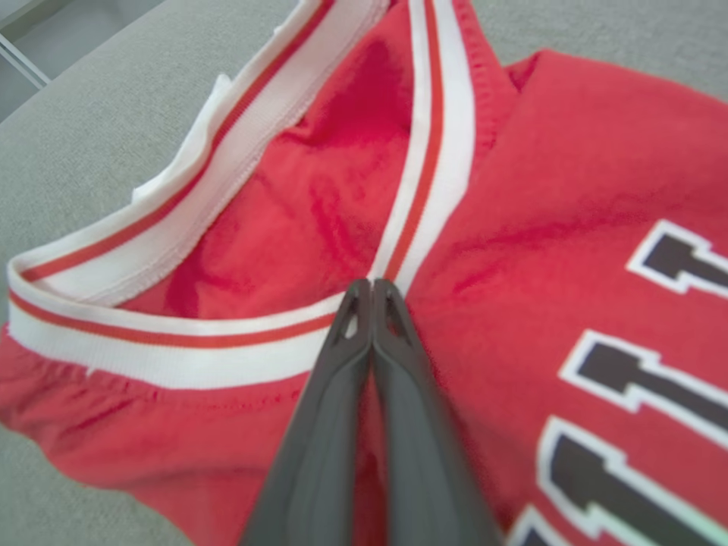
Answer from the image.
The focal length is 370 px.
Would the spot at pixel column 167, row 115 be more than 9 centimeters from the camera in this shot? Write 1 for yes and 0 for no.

1

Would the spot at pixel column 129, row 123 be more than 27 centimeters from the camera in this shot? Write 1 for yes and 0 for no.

0

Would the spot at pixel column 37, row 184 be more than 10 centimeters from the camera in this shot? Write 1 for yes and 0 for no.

1

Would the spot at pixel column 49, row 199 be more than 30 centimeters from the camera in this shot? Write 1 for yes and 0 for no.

0

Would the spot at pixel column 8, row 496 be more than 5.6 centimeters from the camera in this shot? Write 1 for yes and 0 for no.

1

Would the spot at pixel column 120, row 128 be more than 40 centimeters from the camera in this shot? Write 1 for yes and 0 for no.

0

